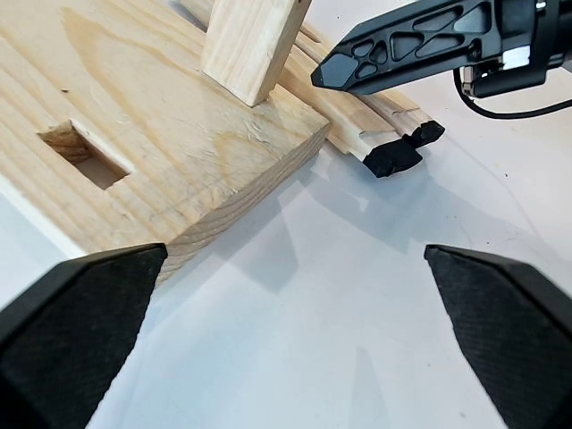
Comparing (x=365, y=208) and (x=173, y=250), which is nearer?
(x=173, y=250)

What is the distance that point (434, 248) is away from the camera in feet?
0.310

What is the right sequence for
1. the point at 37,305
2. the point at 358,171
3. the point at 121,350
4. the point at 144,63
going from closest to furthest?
the point at 37,305 → the point at 121,350 → the point at 144,63 → the point at 358,171

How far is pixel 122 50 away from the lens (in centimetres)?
15.0

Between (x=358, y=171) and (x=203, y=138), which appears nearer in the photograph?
(x=203, y=138)

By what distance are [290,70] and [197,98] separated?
77 millimetres

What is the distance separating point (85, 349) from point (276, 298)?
3.02 inches

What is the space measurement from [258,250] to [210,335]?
46mm

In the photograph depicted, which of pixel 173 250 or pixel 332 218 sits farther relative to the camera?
pixel 332 218

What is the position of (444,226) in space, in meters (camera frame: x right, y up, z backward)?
(0.104, 0.005, -0.184)

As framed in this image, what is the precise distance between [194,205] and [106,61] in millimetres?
100

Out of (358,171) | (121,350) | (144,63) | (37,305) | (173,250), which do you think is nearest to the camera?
(37,305)

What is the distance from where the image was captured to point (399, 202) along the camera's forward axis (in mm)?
185

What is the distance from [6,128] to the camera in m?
0.108

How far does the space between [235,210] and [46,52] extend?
12.5 centimetres

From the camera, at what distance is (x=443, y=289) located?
89 mm

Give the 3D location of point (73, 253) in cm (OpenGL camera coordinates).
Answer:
(-7.9, -0.7, -9.8)

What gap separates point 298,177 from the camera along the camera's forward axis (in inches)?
6.83

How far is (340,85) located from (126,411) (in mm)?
180

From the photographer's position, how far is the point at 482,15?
0.114 meters

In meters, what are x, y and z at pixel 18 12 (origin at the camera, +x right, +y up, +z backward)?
(-0.153, 0.124, -0.144)

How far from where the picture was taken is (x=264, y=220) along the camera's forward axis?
0.149 metres

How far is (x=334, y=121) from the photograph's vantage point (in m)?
0.183
